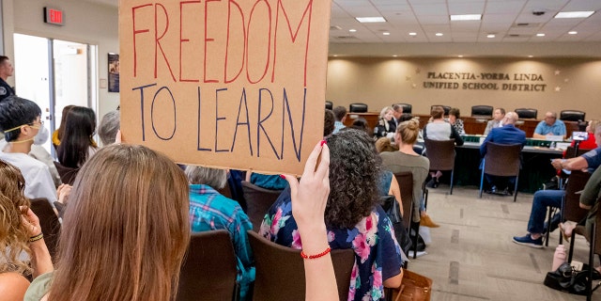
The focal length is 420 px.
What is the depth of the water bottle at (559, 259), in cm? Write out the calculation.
Endpoints: (559, 244), (556, 269)
Actual size: about 19.0 cm
Apparent size = sqrt((559 - 556)^2 + (269 - 244)^2) = 25 px
Depth = focal length * actual size / apparent size = 420 * 19.0 / 25 = 319.2 cm
